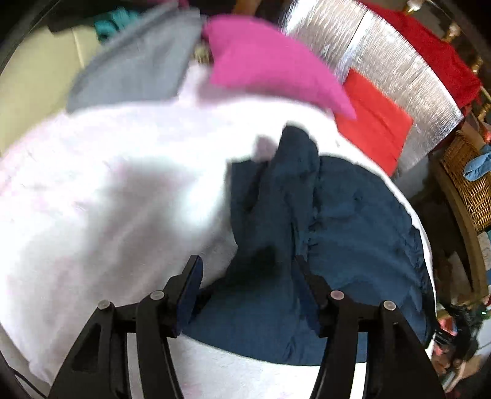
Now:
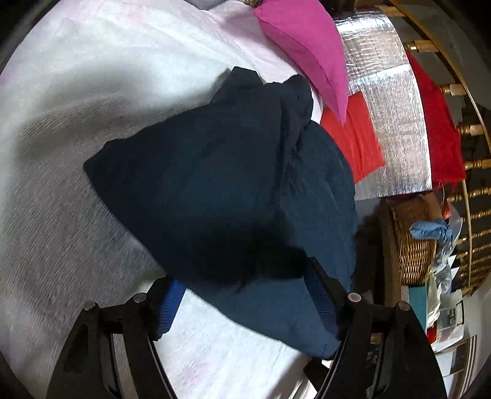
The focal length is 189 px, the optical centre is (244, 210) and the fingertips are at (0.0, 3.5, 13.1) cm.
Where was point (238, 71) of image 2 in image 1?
[237, 168]
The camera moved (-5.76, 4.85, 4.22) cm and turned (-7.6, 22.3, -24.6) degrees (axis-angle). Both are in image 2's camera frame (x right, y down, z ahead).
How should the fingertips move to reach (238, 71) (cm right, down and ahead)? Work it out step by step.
In image 1: (237, 168)
Lens distortion: large, but it has little effect on this depth
Without the rotation = (237, 168) rotated by (7.6, -22.3, 24.6) degrees = (186, 121)
Disparity in x = 186 − 238 = -52 px
Pixels from centre = 186 − 244 = -58 px
Depth = (focal length × move right − pixels from centre × move ahead) ÷ disparity = (189 × (-5.76) − (-58) × 4.22) ÷ (-52) = (-1088.64 − (-244.76)) ÷ (-52) = -843.88 ÷ (-52) = 16.2 cm
Right of the camera ≈ -0.6 cm
Down from the camera ≈ -14.9 cm
From the fingertips = (right, down, depth) − fingertips = (-0.6, -14.9, 16.2) − (0.0, 3.5, 13.1) = (-0.6, -18.4, 3.1) cm
Would the fingertips close on that exact spot? no
